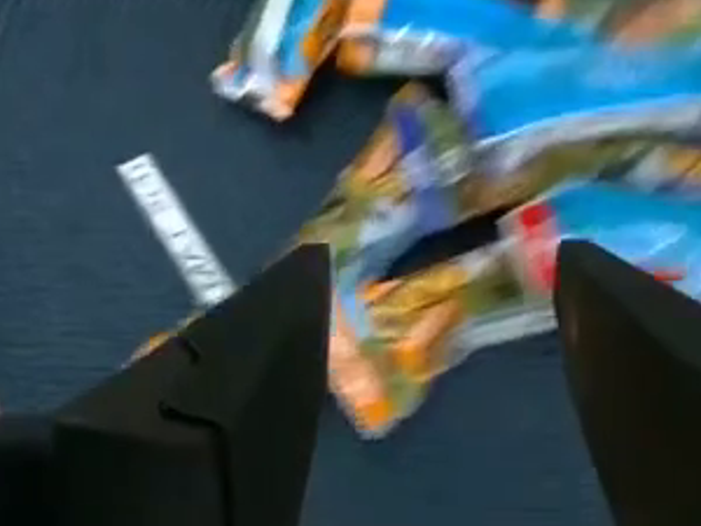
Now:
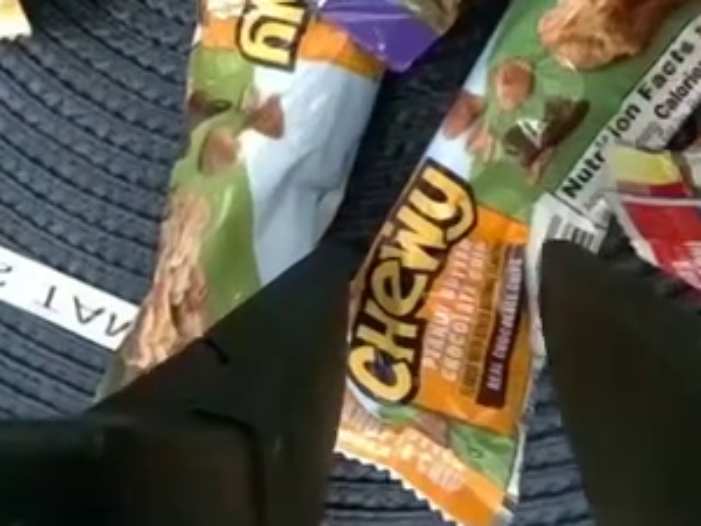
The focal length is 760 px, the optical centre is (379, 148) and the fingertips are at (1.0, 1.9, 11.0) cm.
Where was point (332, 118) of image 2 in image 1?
[400, 235]
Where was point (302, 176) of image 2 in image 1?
[376, 250]
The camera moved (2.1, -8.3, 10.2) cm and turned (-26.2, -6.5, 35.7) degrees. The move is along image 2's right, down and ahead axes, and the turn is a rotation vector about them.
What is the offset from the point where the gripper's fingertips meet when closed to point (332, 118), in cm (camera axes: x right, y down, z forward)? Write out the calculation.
Match in image 1: (400, 235)
Lens distortion: small
Without the rotation = (400, 235) rotated by (26.2, 6.5, -35.7) degrees = (425, -161)
Disparity in y = -161 - 118 = -279 px
Pixels from centre = -161 - 148 = -309 px
Depth = (focal length * move down - pixels from centre * move ahead) / disparity = (760 * (-8.3) - (-309) * 10.2) / (-279) = (-6308 - (-3151.8)) / (-279) = -3156.2 / (-279) = 11.3 cm
Right of the camera = (x - centre x) * depth / focal length = (332 - 379) * 11.3 / 760 = -0.7 cm
Down from the camera = (y - centre y) * depth / focal length = (118 - 148) * 11.3 / 760 = -0.4 cm
Offset = (right, down, depth) - fingertips = (-0.7, -0.4, 11.3) - (1.0, 1.9, 11.0) = (-1.7, -2.3, 0.3) cm
If I closed now, would that point be between the fingertips? no
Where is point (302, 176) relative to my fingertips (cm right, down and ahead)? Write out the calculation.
Match in image 1: (376, 250)
Lens distortion: small
Without the rotation = (376, 250) rotated by (26.2, 6.5, -35.7) degrees = (413, -131)
Disparity in y = -131 - 176 = -307 px
Pixels from centre = -131 - 148 = -279 px
Depth = (focal length * move down - pixels from centre * move ahead) / disparity = (760 * (-8.3) - (-279) * 10.2) / (-307) = (-6308 - (-2845.8)) / (-307) = -3462.2 / (-307) = 11.3 cm
Right of the camera = (x - centre x) * depth / focal length = (302 - 379) * 11.3 / 760 = -1.1 cm
Down from the camera = (y - centre y) * depth / focal length = (176 - 148) * 11.3 / 760 = 0.4 cm
Offset = (right, down, depth) - fingertips = (-1.1, 0.4, 11.3) - (1.0, 1.9, 11.0) = (-2.1, -1.5, 0.3) cm
If I closed now, would that point be between the fingertips? maybe
